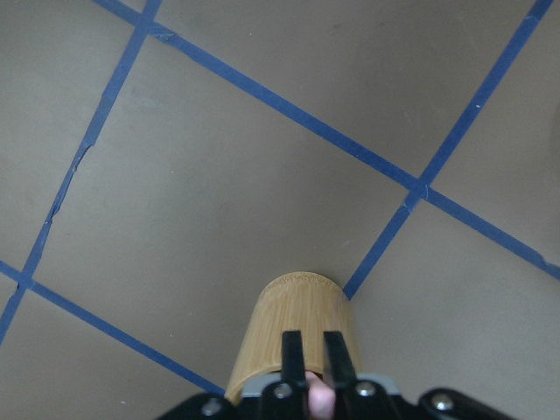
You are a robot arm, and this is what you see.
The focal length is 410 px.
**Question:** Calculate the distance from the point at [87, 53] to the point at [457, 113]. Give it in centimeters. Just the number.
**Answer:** 27.6

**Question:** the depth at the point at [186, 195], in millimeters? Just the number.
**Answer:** 320

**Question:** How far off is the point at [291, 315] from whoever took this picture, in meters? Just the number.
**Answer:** 0.258

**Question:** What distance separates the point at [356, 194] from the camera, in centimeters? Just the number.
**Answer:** 30.8

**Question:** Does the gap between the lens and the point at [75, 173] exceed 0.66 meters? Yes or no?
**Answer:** no

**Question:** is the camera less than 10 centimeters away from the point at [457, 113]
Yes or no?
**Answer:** no

